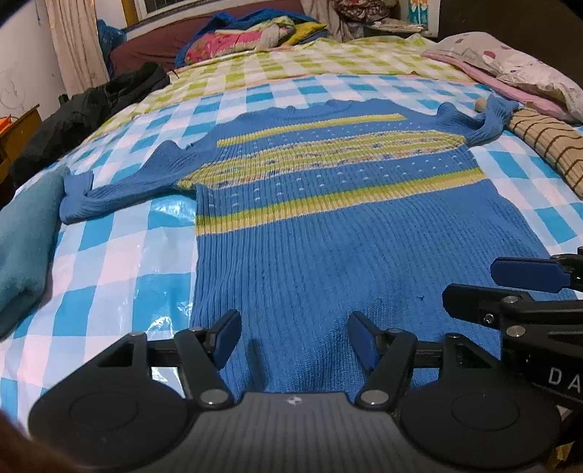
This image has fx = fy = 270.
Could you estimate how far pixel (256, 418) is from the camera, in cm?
Depth: 5.0 cm.
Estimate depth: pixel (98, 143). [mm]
Close to 546 mm.
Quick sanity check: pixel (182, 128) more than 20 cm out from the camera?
Yep.
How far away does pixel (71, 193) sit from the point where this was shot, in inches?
13.5 in or so.
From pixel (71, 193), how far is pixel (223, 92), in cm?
Straight line: 42.8 cm.
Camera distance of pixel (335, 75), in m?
I'd estimate 0.608 m.
